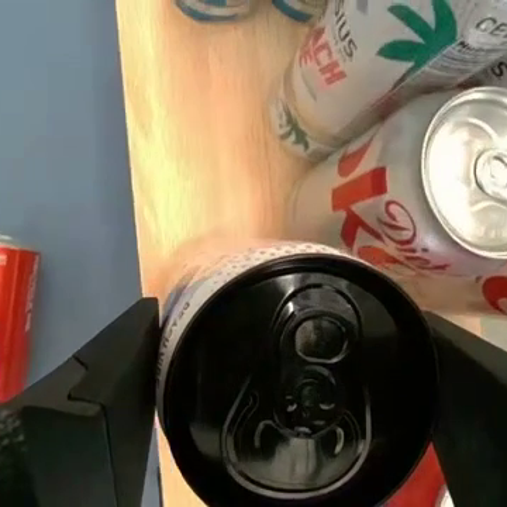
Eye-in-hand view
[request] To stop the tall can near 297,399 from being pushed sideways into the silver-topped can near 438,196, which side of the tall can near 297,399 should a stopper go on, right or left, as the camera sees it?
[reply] Right.
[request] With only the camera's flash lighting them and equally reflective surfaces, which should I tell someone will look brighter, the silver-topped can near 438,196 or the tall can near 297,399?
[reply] The tall can.
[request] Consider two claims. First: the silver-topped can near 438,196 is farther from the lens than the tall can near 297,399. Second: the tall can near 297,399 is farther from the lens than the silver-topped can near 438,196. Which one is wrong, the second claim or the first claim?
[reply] The second claim.
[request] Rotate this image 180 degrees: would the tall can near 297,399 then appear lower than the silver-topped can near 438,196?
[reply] No.
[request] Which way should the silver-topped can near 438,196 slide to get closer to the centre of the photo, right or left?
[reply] Left.
